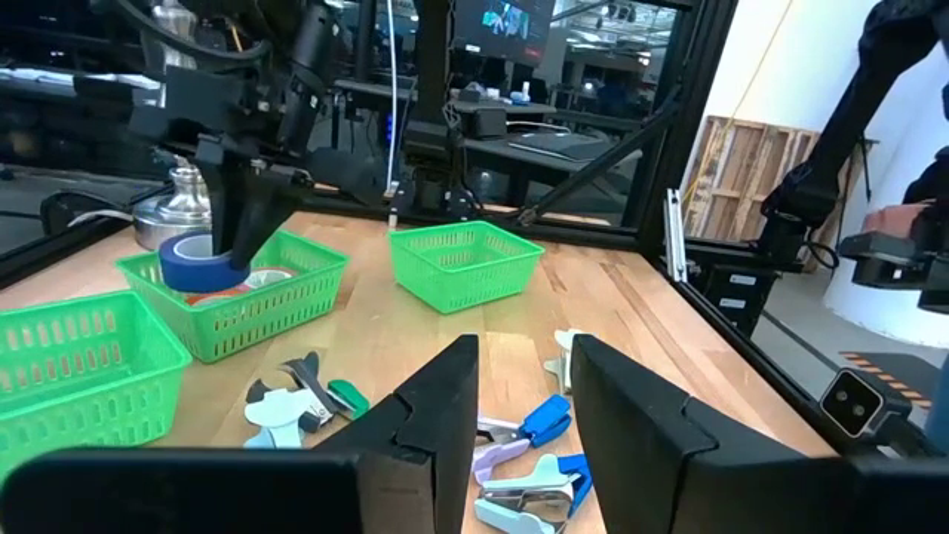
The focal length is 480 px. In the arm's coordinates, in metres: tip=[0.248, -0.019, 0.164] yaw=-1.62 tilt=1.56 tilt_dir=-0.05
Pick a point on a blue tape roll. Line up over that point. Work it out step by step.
Blue tape roll: pixel (196, 272)
Where the gripper would land: below the picture
Error right in the picture ≈ -0.207 m
Error up in the picture ≈ 0.234 m
Picture right, in the arm's axes = (cos(yaw), sin(yaw)) = (cos(-1.62), sin(-1.62)) = (-0.049, -0.999)
Picture up, in the arm's axes = (-sin(yaw), cos(yaw)) = (0.999, -0.049)
Move = error right × picture right + error up × picture up = -0.207 × (-0.049, -0.999) + 0.234 × (0.999, -0.049) = (0.244, 0.195) m
Target = tip + move = (0.248, -0.019) + (0.244, 0.195) = (0.492, 0.176) m
Length of the move = √(0.244² + 0.195²) = 0.312 m
Lined up before the move (within 0.02 m)? 0.312 ≥ 0.02, so no
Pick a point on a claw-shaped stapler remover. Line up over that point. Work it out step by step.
Claw-shaped stapler remover: pixel (512, 436)
Where the gripper would land: below the picture
Error right in the picture ≈ 0.039 m
Error up in the picture ≈ 0.175 m
Picture right, in the arm's axes = (cos(yaw), sin(yaw)) = (cos(-1.62), sin(-1.62)) = (-0.049, -0.999)
Picture up, in the arm's axes = (-sin(yaw), cos(yaw)) = (0.999, -0.049)
Move = error right × picture right + error up × picture up = 0.039 × (-0.049, -0.999) + 0.175 × (0.999, -0.049) = (0.173, -0.048) m
Target = tip + move = (0.248, -0.019) + (0.173, -0.048) = (0.421, -0.067) m
Length of the move = √(0.173² + (-0.048)²) = 0.180 m
Lined up before the move (within 0.02 m)? 0.180 ≥ 0.02, so no
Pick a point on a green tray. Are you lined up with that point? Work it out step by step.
Green tray: pixel (439, 273)
Where the gripper would land: below the picture
Error right in the picture ≈ -0.032 m
Error up in the picture ≈ 0.357 m
Picture right, in the arm's axes = (cos(yaw), sin(yaw)) = (cos(-1.62), sin(-1.62)) = (-0.049, -0.999)
Picture up, in the arm's axes = (-sin(yaw), cos(yaw)) = (0.999, -0.049)
Move = error right × picture right + error up × picture up = -0.032 × (-0.049, -0.999) + 0.357 × (0.999, -0.049) = (0.358, 0.014) m
Target = tip + move = (0.248, -0.019) + (0.358, 0.014) = (0.606, -0.005) m
Length of the move = √(0.358² + 0.014²) = 0.358 m
Lined up (within 0.02 m)? 0.358 ≥ 0.02, so no
